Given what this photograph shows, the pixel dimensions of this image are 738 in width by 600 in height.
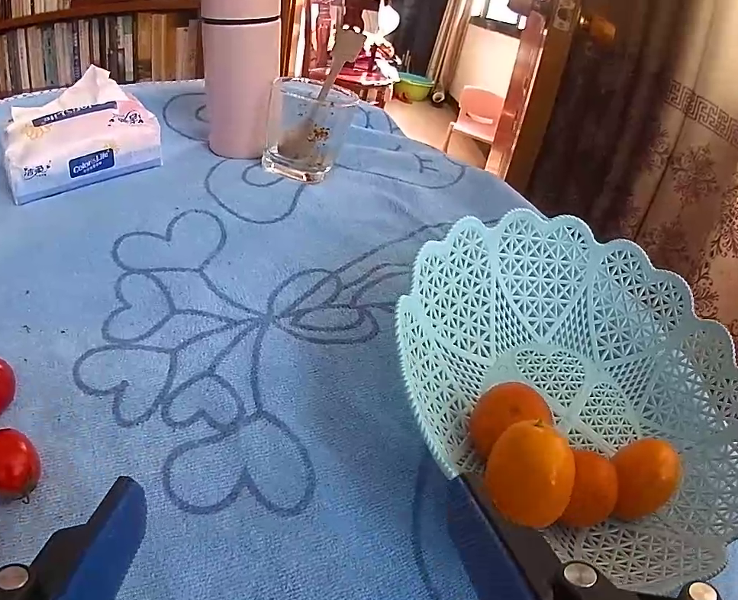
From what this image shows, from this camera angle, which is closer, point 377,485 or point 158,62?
point 377,485

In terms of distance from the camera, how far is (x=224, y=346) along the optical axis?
8.66 inches

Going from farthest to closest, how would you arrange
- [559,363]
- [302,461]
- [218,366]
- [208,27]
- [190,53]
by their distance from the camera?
1. [190,53]
2. [208,27]
3. [559,363]
4. [218,366]
5. [302,461]

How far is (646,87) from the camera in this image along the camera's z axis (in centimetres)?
81.8

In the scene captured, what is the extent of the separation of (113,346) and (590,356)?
0.882ft

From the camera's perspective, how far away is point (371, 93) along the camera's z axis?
111.68 inches

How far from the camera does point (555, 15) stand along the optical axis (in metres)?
0.589

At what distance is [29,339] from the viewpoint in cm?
19.2

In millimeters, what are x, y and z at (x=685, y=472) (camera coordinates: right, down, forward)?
(175, 83, 199)

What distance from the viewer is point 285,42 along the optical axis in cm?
123.2

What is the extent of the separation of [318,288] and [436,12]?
4589 millimetres

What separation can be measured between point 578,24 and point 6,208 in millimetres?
795

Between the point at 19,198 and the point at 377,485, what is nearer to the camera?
the point at 377,485

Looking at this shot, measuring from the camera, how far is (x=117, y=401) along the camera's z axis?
181mm

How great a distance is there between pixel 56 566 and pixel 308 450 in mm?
132

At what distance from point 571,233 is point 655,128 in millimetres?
675

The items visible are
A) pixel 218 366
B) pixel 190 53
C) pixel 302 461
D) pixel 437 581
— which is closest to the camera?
pixel 437 581

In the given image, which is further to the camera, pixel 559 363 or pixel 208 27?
pixel 208 27

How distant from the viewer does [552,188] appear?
1.037m

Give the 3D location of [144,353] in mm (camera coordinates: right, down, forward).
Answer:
(-107, 24, 206)

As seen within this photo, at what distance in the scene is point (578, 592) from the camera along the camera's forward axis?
0.065 metres

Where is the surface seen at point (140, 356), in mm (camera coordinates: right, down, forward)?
(-108, 26, 203)

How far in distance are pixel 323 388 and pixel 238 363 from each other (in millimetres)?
42
